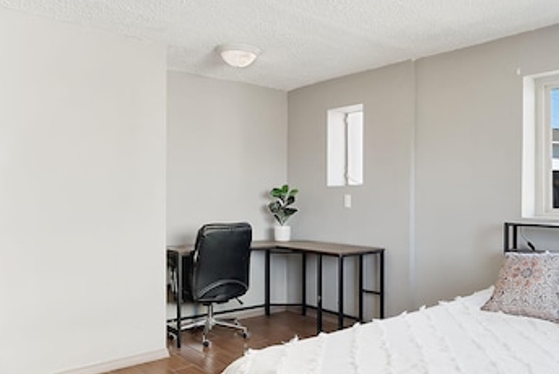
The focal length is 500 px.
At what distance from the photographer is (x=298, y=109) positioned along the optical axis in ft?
17.5

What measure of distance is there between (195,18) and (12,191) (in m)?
1.55

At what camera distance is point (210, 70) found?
4.71 meters

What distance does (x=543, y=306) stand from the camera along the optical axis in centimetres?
237

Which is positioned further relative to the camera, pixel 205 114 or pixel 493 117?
pixel 205 114

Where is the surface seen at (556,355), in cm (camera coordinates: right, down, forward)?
(109, 67, 180)

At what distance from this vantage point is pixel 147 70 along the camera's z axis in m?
3.88

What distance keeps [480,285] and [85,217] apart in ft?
9.17

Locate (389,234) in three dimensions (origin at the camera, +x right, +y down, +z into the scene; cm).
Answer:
(96, 42, 424)

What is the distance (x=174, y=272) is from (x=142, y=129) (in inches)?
50.1

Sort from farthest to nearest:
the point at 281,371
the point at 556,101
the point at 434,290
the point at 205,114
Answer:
1. the point at 205,114
2. the point at 434,290
3. the point at 556,101
4. the point at 281,371

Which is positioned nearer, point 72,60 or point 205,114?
point 72,60

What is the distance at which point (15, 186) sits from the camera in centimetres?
340

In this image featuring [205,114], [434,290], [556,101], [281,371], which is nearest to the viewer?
[281,371]

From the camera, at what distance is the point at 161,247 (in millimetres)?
3947

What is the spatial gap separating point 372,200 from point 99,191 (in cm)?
217

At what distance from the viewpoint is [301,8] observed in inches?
120

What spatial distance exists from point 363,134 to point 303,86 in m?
1.03

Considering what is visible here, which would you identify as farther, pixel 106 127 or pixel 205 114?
pixel 205 114

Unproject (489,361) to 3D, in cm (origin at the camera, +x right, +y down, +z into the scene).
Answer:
(80, 67, 177)

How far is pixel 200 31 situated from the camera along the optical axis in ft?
11.8

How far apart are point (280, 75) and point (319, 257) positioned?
1.76m

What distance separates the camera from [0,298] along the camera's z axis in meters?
3.35
